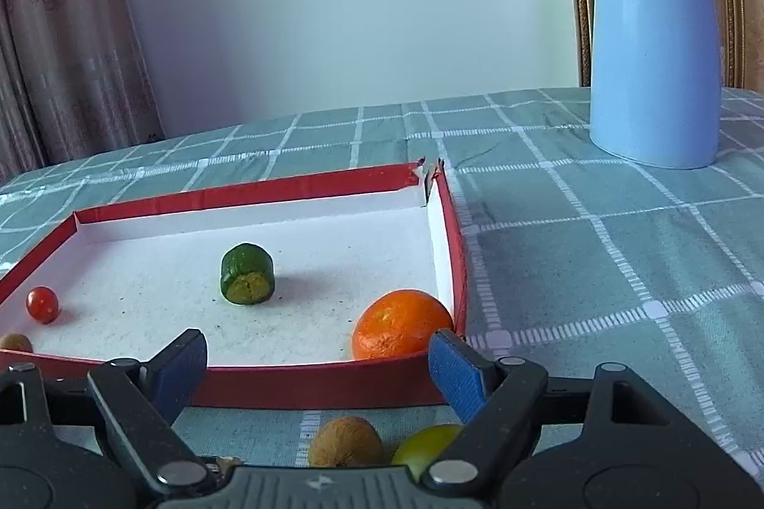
How wide must the gripper open to fit around the orange in centimeters?
Approximately 4.2 cm.
How far away from the viewer does the red-rimmed white tray sit in centimeters?
33.4 cm or so.
